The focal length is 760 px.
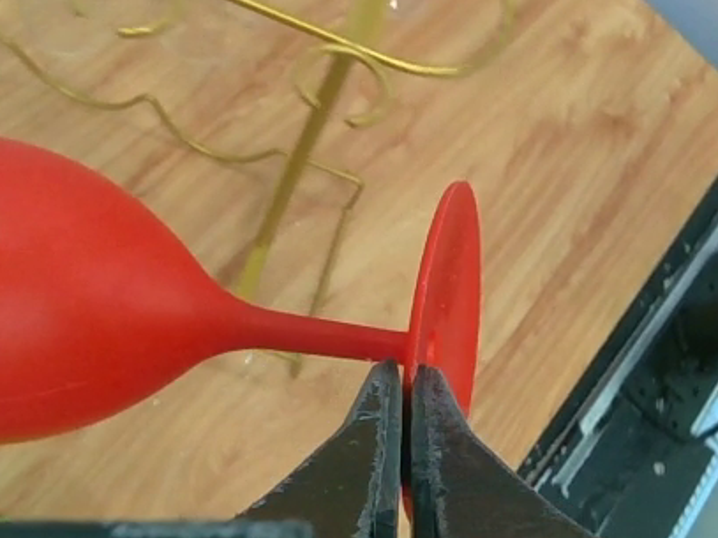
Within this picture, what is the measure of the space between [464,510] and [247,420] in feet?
1.582

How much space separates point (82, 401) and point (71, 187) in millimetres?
51

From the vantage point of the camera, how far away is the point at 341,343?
0.555ft

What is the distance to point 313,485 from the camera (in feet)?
0.285

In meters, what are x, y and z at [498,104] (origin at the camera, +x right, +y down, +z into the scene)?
(0.130, -0.152, 0.704)

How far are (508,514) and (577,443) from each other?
0.571 metres

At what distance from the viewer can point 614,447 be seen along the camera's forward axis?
24.26 inches

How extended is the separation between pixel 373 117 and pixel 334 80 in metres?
0.300

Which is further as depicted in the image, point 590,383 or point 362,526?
point 590,383

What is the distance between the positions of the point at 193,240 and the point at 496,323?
250mm

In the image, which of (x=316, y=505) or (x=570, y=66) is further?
(x=570, y=66)

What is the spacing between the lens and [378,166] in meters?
0.645

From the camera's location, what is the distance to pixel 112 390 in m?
0.177

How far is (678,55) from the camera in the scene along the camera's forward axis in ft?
2.613

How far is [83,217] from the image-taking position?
0.181 m

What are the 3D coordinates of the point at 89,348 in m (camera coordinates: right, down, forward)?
(-0.059, 0.017, 0.171)

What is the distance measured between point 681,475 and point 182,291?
0.571m

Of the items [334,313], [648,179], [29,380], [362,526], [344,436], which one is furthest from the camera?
[648,179]

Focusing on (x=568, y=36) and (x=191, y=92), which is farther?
(x=568, y=36)

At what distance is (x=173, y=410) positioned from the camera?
1.752 ft

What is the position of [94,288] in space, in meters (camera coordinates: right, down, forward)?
(-0.058, 0.004, 0.172)

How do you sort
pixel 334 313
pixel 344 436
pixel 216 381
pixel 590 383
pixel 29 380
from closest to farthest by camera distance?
pixel 344 436 → pixel 29 380 → pixel 216 381 → pixel 334 313 → pixel 590 383

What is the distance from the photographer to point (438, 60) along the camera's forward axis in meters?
0.701
